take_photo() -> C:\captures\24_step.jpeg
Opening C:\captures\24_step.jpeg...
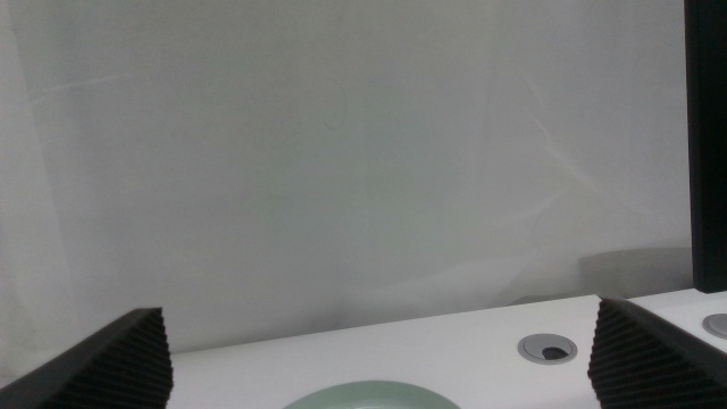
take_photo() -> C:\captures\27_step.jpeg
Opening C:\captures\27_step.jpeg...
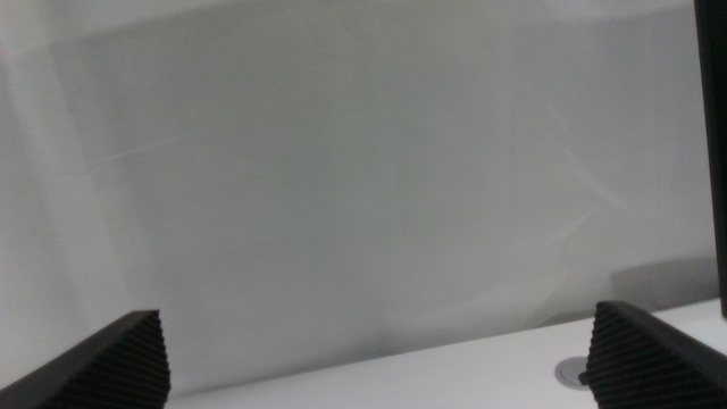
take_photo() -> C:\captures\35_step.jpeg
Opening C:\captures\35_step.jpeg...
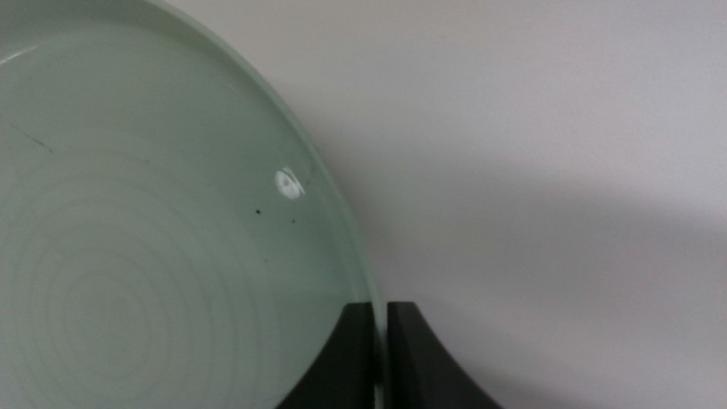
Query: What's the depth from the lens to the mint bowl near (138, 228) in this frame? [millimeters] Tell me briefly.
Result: Around 133 mm.
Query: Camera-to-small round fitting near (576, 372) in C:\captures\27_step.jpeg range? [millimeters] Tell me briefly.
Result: 557 mm from the camera.
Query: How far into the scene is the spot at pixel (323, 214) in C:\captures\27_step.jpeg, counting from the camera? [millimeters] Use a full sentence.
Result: The camera is 607 mm from the spot at pixel (323, 214) in C:\captures\27_step.jpeg.
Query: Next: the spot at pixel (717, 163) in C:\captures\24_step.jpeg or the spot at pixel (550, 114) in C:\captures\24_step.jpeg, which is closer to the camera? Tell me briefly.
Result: That's the spot at pixel (717, 163) in C:\captures\24_step.jpeg.
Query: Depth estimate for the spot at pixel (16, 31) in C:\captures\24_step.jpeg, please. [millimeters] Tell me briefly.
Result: 503 mm or so.
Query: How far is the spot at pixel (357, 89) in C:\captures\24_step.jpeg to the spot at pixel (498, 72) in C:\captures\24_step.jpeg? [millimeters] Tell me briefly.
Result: Looks like 166 mm.
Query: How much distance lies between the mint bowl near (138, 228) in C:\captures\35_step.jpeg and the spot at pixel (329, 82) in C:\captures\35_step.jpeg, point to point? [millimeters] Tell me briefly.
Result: I'd say 65 mm.
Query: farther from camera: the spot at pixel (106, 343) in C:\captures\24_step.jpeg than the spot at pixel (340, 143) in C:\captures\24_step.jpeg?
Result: No
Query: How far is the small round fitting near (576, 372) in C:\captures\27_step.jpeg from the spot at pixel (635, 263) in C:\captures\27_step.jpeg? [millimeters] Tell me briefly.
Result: It's about 212 mm.
